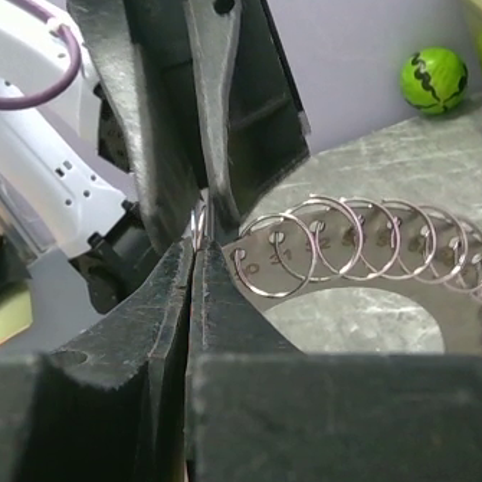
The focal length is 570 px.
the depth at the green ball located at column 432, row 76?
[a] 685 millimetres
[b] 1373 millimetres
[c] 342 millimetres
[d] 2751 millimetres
a
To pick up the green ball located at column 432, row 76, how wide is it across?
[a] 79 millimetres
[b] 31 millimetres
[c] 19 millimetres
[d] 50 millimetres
a
